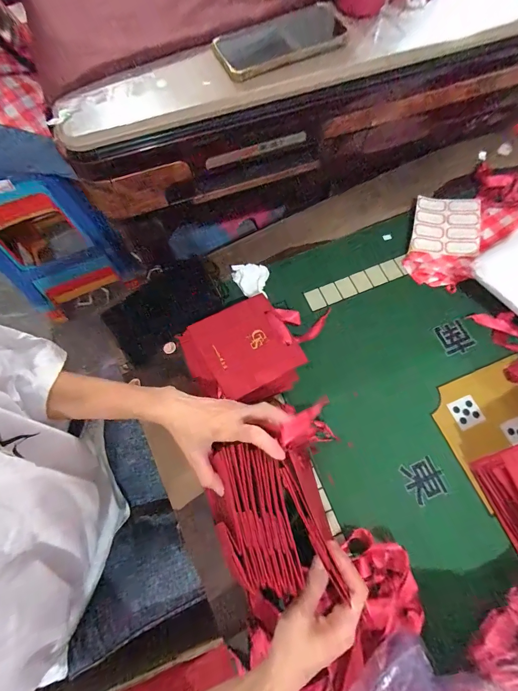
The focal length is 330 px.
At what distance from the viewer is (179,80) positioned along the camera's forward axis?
0.41 meters

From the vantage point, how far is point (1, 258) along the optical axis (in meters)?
0.92

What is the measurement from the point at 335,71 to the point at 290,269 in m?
0.28

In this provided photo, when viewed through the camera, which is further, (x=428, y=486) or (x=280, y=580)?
(x=428, y=486)

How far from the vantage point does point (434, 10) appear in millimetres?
458

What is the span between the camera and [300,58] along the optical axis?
40.3cm

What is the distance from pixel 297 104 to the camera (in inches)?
16.64

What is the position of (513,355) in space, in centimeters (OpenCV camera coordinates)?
(41.7, 1.6, 53.2)

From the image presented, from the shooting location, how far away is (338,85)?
1.379 ft

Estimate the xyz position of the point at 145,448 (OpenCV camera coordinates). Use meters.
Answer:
(-0.194, 0.176, 0.558)

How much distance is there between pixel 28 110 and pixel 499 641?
1095 millimetres

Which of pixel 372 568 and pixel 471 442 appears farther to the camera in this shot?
pixel 471 442

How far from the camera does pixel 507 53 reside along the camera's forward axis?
45.4 cm

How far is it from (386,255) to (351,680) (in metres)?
0.59

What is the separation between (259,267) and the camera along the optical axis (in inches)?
22.57

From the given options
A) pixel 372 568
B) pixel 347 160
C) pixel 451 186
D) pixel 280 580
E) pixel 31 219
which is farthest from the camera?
pixel 31 219

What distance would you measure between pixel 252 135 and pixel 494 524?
637mm

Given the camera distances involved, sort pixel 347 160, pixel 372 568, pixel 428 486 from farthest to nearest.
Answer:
pixel 347 160 > pixel 428 486 > pixel 372 568

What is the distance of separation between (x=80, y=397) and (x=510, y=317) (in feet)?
2.21

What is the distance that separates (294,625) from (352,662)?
92mm

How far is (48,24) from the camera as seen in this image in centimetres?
78.8

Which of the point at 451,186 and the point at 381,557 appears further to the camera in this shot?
the point at 451,186

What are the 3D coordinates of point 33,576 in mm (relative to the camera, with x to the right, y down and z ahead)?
(-201, 206, 289)
